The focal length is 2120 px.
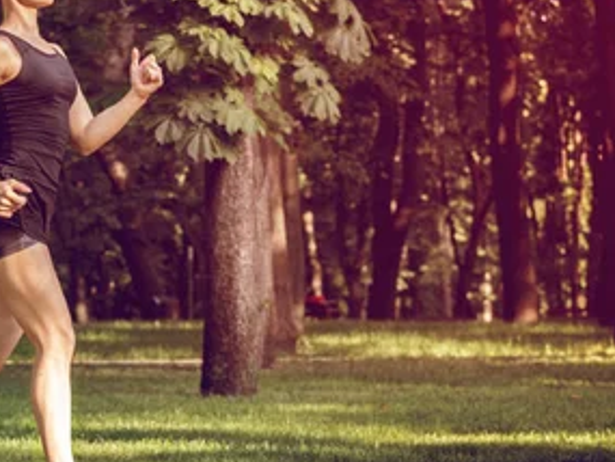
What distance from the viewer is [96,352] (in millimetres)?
28345

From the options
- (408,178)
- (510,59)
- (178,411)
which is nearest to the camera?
(178,411)

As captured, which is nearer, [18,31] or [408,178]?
[18,31]

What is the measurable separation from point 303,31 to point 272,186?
8.98 metres

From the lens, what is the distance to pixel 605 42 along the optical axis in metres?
33.5

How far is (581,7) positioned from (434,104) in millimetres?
8299

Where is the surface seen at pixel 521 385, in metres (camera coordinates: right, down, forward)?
(2.10, 1.52, 21.05)

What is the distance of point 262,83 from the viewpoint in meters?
17.4

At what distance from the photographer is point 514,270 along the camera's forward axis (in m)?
38.9

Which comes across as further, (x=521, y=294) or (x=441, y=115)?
(x=441, y=115)

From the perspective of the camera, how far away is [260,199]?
18923mm

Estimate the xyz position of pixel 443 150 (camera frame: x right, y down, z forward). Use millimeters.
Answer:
(3182, -1898, 49856)

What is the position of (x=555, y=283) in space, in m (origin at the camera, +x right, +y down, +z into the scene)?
(6.89, 1.47, 59.39)

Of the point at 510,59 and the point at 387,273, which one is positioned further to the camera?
the point at 387,273

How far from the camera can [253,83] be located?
58.4ft

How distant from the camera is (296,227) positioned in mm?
29721

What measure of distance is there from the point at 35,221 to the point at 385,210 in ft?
119

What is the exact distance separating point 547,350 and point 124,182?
16.0 meters

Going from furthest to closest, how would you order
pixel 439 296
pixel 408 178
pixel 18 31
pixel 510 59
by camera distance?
1. pixel 439 296
2. pixel 408 178
3. pixel 510 59
4. pixel 18 31

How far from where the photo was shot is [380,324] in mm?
38492

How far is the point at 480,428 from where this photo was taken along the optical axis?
50.5 feet

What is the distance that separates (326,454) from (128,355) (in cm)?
1468

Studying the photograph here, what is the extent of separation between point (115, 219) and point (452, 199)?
597 inches
